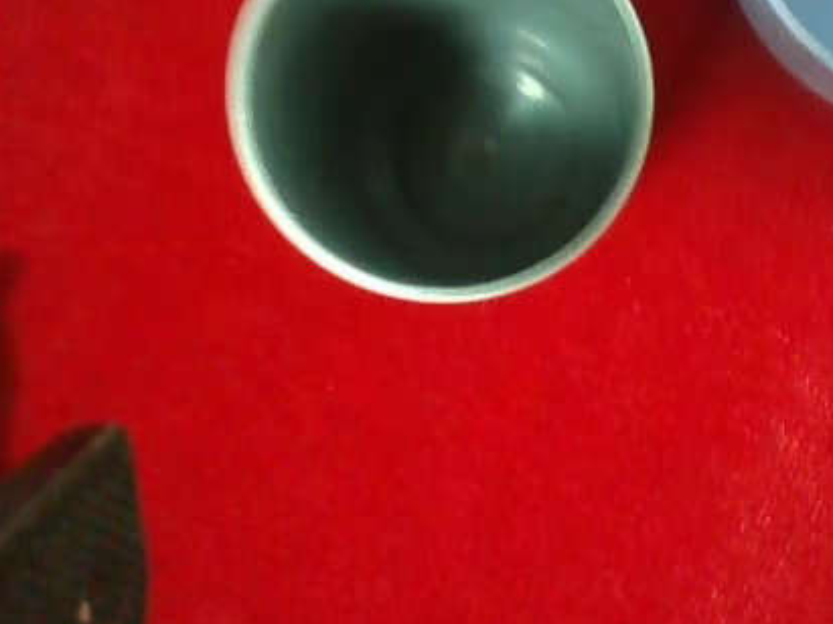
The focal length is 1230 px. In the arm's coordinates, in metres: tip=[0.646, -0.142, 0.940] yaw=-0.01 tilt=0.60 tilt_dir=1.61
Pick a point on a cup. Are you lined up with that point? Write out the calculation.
Cup: pixel (442, 88)
Where the gripper would land if it went straight down: (598, 452)
Gap right in the picture ≈ -0.036 m
Gap up in the picture ≈ 0.088 m
Picture right, in the arm's axes = (cos(yaw), sin(yaw)) = (cos(-0.01), sin(-0.01)) = (1.000, -0.010)
Picture up, in the arm's axes = (-sin(yaw), cos(yaw)) = (0.010, 1.000)
Move = gap right × picture right + gap up × picture up = -0.036 × (1.000, -0.010) + 0.088 × (0.010, 1.000) = (-0.035, 0.088) m
New position = tip + move = (0.646, -0.142) + (-0.035, 0.088) = (0.611, -0.054) m
Distance to move = √((-0.035)² + 0.088²) = 0.095 m
Lined up (within 0.02 m)? 0.095 ≥ 0.02, so no
